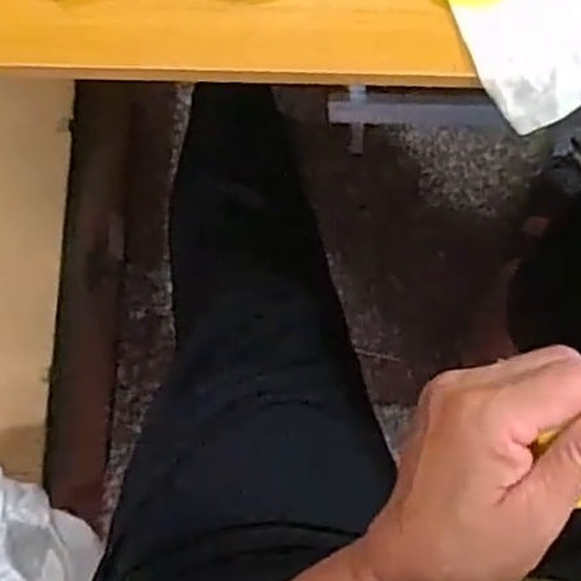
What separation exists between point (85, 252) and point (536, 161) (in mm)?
477

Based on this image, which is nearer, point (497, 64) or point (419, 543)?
point (419, 543)

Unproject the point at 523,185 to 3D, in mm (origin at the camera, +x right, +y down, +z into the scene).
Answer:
(257, -116, 856)

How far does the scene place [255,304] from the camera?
2.660 feet

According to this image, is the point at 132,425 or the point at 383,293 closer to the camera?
the point at 132,425

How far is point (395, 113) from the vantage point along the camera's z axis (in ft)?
2.718

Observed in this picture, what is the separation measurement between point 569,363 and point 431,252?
59.1 centimetres

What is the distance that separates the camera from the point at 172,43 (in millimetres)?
390

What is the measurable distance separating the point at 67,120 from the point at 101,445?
28.7cm

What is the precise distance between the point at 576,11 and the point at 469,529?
0.251 m

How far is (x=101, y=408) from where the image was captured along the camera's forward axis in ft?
2.412

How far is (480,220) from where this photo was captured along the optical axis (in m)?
0.865

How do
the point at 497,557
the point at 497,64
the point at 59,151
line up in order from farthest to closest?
the point at 59,151, the point at 497,64, the point at 497,557

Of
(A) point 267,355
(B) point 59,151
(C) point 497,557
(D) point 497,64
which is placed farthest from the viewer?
(A) point 267,355

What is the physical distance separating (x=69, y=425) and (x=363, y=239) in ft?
1.116

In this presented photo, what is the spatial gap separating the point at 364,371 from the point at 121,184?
0.311 meters

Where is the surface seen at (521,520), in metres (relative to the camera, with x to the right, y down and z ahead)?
(0.078, 0.077, 0.263)

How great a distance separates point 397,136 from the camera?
0.836 meters

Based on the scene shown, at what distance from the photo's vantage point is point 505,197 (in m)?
0.862

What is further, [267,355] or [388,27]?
[267,355]

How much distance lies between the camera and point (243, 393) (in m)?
0.810

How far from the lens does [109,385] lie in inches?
29.28

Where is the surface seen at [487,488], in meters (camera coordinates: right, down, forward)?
(0.066, 0.066, 0.264)
